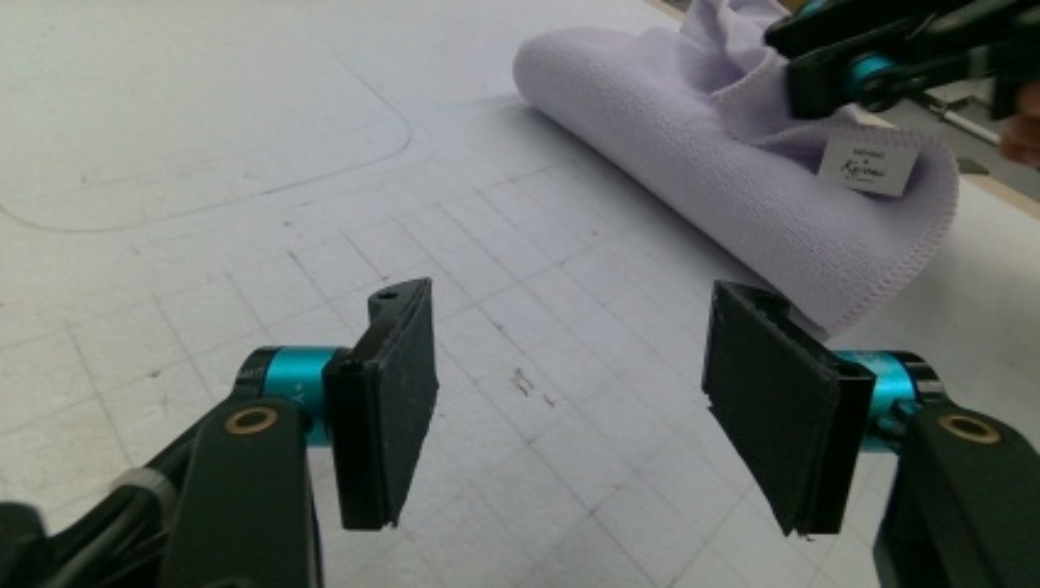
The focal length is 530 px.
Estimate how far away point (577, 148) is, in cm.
26.2
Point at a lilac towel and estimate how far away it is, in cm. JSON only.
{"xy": [670, 99], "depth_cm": 22.5}
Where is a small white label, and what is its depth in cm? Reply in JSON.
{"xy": [871, 167], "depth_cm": 19.3}
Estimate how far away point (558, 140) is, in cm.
26.3
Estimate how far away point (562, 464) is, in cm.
14.3
